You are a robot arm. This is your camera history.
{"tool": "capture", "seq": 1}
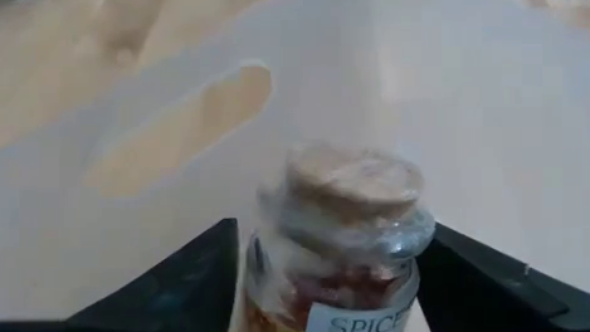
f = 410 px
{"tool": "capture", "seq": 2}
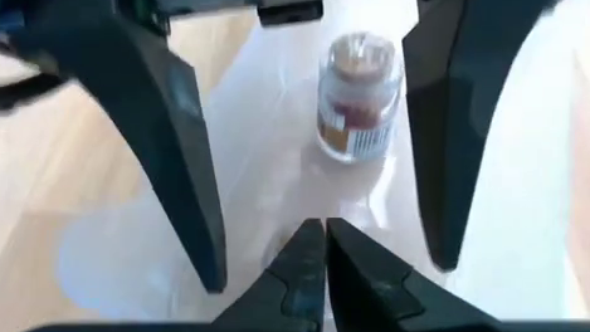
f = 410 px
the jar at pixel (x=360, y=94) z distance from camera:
18.6 centimetres
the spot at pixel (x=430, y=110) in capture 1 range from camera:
20.3 centimetres
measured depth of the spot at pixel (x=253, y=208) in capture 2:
21.6 centimetres
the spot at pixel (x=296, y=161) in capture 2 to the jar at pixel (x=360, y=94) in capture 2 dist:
6.2 centimetres
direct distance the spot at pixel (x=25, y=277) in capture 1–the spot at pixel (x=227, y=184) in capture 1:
8.7 centimetres
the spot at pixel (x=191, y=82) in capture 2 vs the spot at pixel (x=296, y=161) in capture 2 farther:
the spot at pixel (x=296, y=161) in capture 2
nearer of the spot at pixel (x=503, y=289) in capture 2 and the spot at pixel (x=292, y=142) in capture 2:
the spot at pixel (x=503, y=289) in capture 2
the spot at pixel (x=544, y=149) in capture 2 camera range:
23.3 centimetres
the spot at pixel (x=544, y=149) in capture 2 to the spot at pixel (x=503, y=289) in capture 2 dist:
9.1 centimetres
